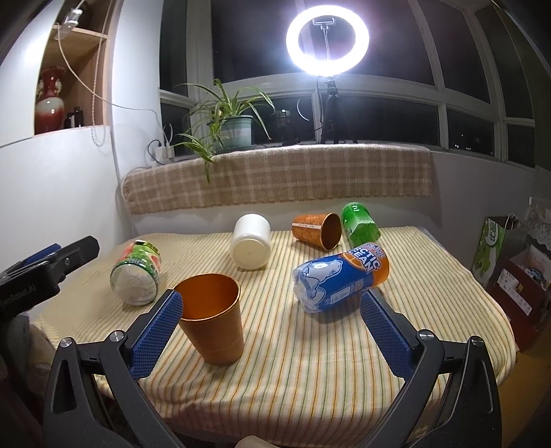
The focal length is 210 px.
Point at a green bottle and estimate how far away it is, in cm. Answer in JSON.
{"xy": [360, 224], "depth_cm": 36.5}
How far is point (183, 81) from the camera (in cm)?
100.6
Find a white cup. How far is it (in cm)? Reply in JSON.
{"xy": [250, 245], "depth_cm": 34.1}
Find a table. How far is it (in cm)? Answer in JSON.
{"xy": [310, 362], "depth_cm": 18.6}
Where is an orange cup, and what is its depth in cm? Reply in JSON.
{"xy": [214, 317], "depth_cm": 15.6}
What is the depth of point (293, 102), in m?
1.11
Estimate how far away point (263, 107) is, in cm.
115.1
